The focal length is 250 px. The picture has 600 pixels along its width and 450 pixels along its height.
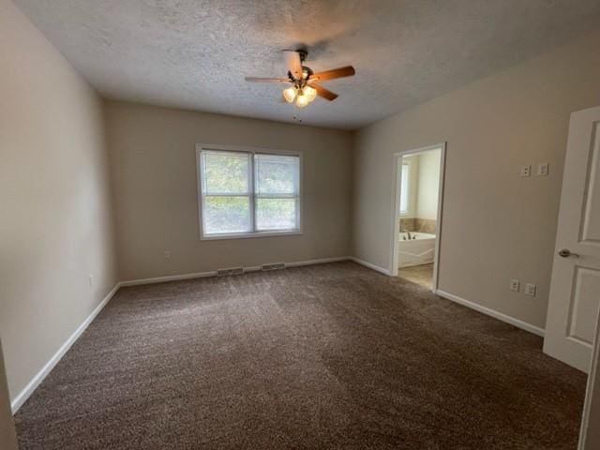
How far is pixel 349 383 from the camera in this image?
1790mm

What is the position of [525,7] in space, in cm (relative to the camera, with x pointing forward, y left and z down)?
(172, -157, -152)

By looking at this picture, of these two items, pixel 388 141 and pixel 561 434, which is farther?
pixel 388 141

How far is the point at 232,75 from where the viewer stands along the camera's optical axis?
268cm

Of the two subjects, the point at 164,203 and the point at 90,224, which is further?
the point at 164,203

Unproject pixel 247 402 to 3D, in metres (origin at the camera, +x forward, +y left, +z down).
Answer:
(1.63, 0.35, 1.18)

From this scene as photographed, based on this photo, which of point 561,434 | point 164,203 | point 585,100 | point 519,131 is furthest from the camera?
point 164,203

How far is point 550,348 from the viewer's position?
209 cm

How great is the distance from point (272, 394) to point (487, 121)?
339 centimetres

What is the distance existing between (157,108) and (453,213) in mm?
4380

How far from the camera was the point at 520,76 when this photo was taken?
2422 millimetres

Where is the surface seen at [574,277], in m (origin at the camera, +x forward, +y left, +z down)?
(1.97, -2.20, 0.42)

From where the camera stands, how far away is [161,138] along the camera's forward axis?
3.68 meters

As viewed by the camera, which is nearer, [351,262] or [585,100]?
[585,100]

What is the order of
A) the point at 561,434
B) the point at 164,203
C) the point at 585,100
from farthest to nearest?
the point at 164,203, the point at 585,100, the point at 561,434

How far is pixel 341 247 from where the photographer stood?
5184 mm

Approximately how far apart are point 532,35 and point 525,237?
1780mm

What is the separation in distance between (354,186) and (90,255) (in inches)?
169

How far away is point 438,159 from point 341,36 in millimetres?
4417

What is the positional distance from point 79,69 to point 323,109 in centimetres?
290

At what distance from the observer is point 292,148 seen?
451 centimetres

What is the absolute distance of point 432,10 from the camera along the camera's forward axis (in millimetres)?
1755

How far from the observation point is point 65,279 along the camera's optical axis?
87.6 inches
